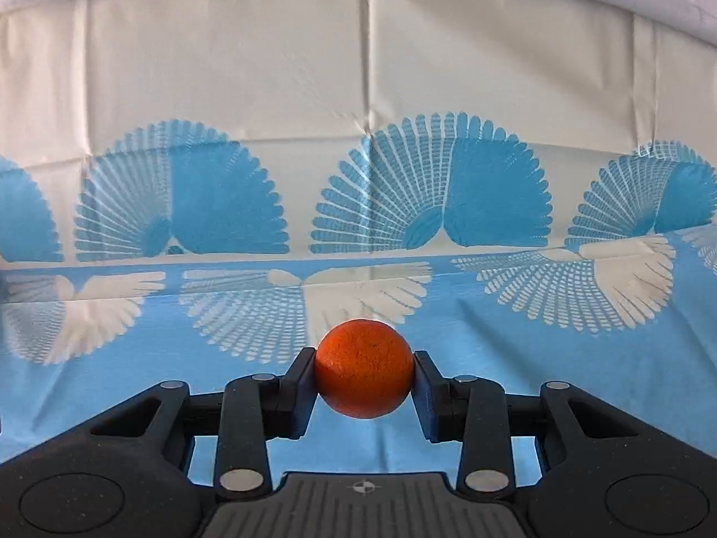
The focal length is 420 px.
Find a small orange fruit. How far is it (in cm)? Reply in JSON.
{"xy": [364, 372], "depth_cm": 12.2}
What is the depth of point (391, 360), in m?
0.125
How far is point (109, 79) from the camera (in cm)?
36.3
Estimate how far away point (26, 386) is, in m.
0.311
